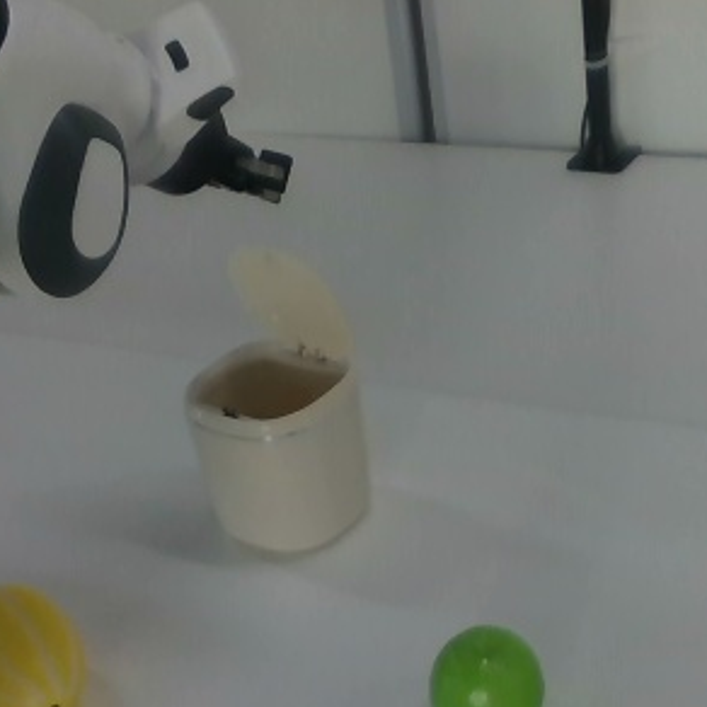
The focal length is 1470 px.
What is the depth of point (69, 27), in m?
0.865
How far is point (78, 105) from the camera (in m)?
0.875
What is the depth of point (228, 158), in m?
1.032
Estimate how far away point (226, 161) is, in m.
1.031
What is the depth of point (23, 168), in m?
0.849
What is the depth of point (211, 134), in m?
1.010
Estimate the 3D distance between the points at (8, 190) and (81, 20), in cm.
11.9
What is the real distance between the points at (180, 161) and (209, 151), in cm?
2.8
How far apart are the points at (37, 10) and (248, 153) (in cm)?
22.9
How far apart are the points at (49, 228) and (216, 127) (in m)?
0.202
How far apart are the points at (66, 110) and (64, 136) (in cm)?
1.8
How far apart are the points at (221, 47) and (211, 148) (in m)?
0.087
